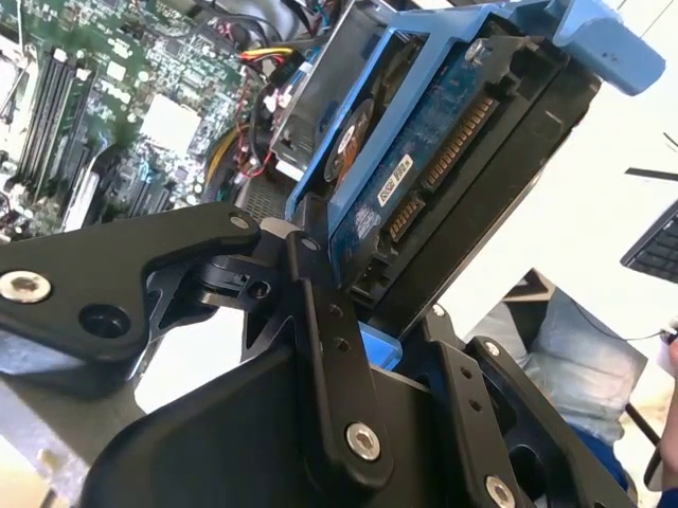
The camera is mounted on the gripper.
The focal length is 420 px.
[request] What's the camera's distance to point <410, 85>?
1: 2.9 centimetres
2: 5.9 centimetres
3: 12.2 centimetres
4: 25.0 centimetres
[reply] 3
[request] depth from camera for point <314, 329>
1: 14.8 centimetres
2: 49.8 centimetres
3: 27.2 centimetres
4: 8.1 centimetres
[reply] 4
[request] is point <188, 174> behind point <300, 385> depth-wise
1: Yes
2: No
[reply] 1
